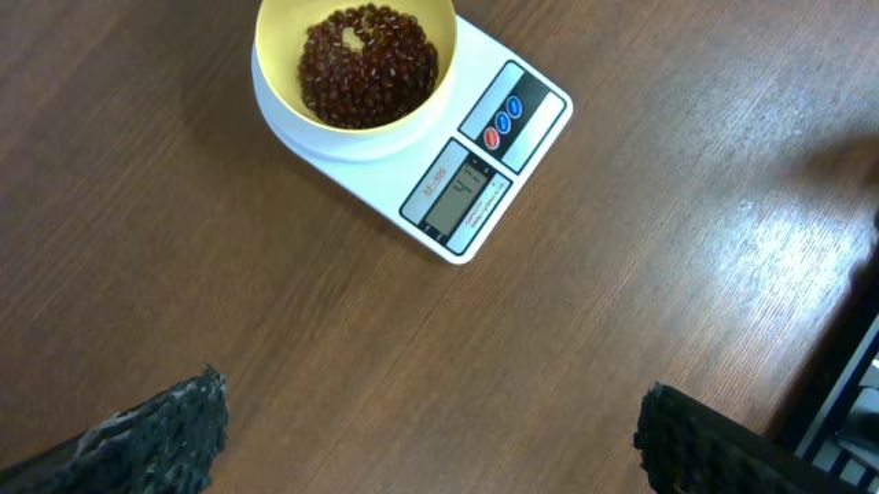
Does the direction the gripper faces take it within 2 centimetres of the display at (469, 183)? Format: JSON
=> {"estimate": false}
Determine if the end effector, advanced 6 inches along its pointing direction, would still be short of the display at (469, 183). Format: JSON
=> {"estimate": true}
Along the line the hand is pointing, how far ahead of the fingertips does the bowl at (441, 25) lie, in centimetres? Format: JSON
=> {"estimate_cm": 23.9}
